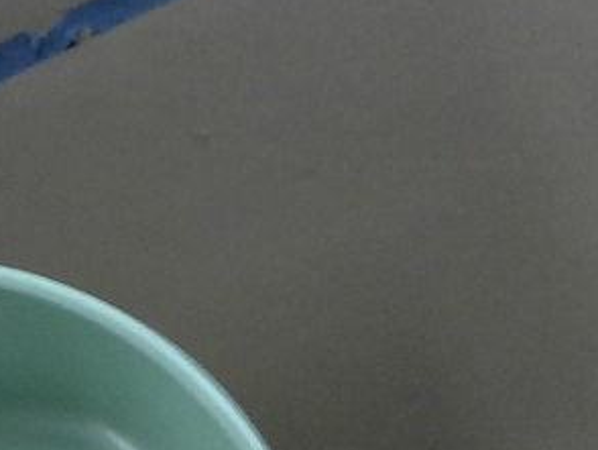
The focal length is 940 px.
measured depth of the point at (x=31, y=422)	19.7 cm
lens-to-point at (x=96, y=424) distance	19.6 cm
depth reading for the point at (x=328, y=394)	23.5 cm
